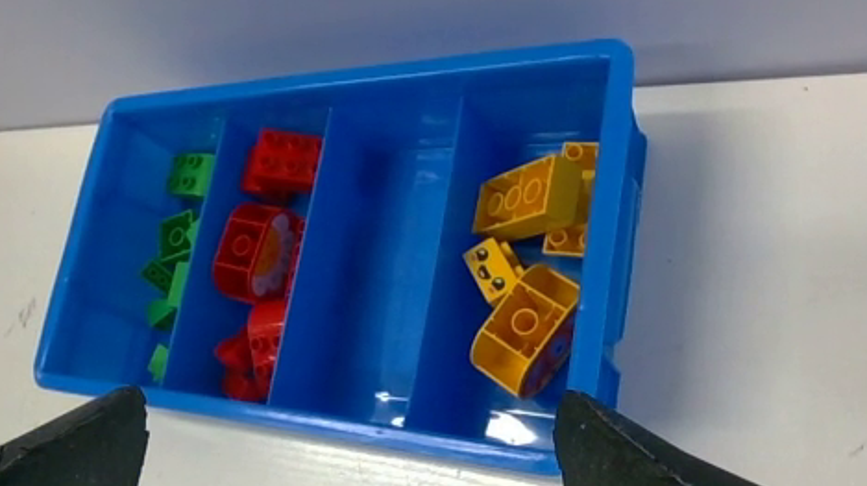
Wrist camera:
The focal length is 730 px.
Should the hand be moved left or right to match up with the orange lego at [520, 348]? Right
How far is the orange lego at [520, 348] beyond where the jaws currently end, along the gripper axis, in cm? Roughly 13.9 centimetres
